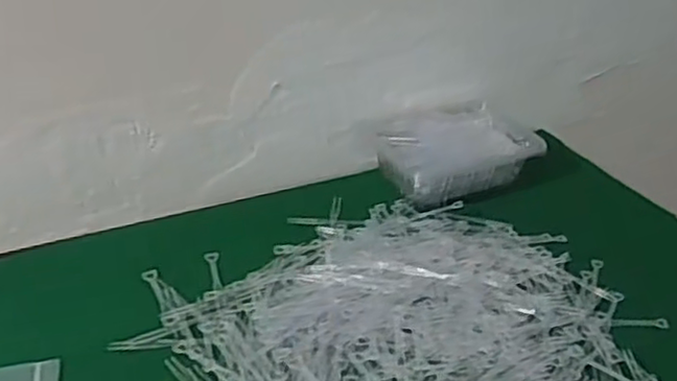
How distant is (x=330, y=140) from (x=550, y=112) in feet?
1.003

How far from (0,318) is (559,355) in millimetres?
435

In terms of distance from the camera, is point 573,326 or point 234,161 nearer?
point 573,326

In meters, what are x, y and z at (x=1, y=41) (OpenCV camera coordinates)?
(-0.265, -0.121, 0.615)

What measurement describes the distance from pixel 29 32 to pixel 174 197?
0.631 ft

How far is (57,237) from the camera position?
0.695 meters

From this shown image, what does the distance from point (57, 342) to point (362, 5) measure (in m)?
0.400

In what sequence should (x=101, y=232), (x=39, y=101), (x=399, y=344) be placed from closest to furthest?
1. (x=399, y=344)
2. (x=39, y=101)
3. (x=101, y=232)

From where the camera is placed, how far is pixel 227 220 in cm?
71.3

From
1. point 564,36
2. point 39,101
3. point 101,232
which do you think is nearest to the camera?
point 39,101

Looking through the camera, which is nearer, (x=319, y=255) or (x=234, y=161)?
(x=319, y=255)

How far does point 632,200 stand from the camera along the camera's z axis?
2.518 ft

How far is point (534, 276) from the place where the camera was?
63.4 centimetres

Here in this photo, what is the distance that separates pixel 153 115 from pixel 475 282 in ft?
1.080

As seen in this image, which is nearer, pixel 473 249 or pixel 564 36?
pixel 473 249

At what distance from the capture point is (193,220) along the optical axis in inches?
28.13

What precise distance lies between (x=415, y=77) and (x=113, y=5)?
31.4 centimetres

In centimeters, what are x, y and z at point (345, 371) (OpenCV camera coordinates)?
(0.7, 13.5, 54.5)

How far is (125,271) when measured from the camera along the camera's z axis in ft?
2.127

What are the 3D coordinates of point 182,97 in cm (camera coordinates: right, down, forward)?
(-14.1, -8.7, 68.2)

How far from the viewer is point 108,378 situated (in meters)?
0.547

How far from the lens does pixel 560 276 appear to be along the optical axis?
63.7 centimetres

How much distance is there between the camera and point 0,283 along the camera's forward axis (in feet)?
2.106
